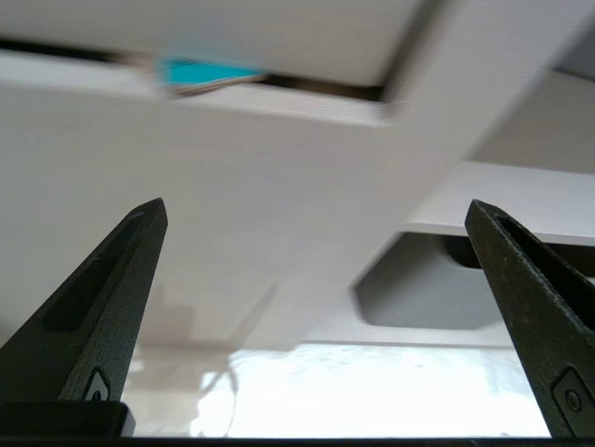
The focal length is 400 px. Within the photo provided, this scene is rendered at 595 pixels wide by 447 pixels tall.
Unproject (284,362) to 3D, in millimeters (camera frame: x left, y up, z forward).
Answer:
(24, -237, 689)

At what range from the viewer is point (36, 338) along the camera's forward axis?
0.072 m

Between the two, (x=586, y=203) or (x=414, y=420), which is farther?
(x=414, y=420)

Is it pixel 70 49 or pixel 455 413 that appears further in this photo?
pixel 455 413

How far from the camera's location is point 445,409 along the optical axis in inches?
27.77

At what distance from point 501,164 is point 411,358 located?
1.530 feet

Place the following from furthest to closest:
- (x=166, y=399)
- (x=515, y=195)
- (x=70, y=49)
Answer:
(x=166, y=399) → (x=515, y=195) → (x=70, y=49)

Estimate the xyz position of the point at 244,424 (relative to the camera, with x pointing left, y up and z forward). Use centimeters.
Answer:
(8.4, -31.6, 63.0)

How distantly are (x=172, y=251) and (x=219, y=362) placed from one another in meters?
0.413

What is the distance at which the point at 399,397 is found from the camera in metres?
0.700

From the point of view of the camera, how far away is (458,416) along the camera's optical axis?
70.3cm

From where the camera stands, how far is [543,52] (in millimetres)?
172

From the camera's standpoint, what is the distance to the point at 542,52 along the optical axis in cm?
17.2

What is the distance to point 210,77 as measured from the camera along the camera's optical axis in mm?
180

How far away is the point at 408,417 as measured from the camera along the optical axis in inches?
26.99

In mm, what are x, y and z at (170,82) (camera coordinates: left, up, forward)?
(56, 62, 177)

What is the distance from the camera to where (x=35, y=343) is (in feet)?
0.233

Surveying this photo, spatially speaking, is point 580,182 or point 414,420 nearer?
point 580,182

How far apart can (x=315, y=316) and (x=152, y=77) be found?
0.377 metres

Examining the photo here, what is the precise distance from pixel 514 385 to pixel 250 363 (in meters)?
0.487

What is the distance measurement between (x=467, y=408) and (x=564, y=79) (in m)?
0.544

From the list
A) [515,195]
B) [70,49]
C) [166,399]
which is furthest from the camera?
[166,399]

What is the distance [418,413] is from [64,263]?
2.021 ft
